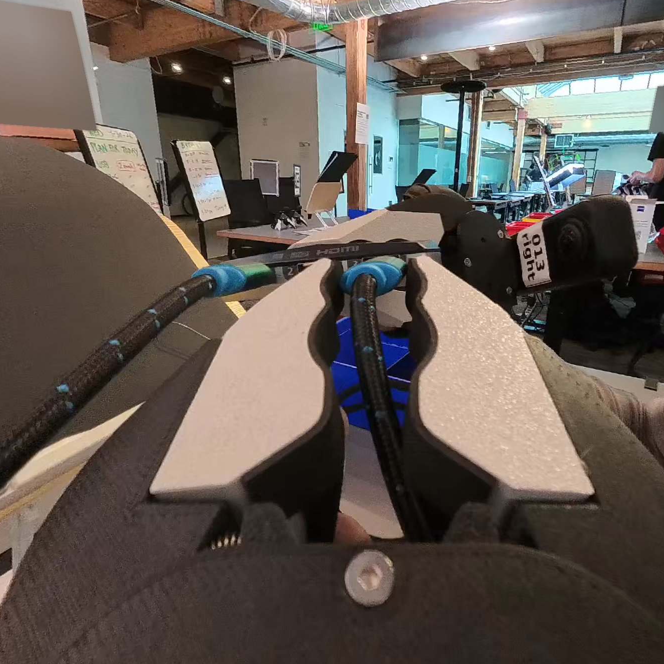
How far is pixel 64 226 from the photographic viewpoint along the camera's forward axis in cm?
41.2

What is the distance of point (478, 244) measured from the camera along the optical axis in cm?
25.7

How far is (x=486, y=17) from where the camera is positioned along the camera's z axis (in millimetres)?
3579

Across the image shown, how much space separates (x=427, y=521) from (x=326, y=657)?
1.98 inches

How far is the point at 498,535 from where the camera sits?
0.064 meters

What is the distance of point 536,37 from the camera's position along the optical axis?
3.400 metres

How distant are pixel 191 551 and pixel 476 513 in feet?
0.132

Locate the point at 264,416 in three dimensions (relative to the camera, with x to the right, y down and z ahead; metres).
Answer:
(-0.012, 0.015, 0.078)

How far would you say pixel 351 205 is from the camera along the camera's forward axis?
4806 mm

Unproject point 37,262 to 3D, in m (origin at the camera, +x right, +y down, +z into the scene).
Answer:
(-0.249, -0.062, 0.371)

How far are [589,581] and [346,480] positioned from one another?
477 millimetres

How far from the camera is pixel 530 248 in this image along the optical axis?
9.93 inches

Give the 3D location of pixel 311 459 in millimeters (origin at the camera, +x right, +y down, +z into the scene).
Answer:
(-3, 22, 72)

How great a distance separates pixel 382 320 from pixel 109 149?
1496mm

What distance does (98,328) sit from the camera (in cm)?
36.7

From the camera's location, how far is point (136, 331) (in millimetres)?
110
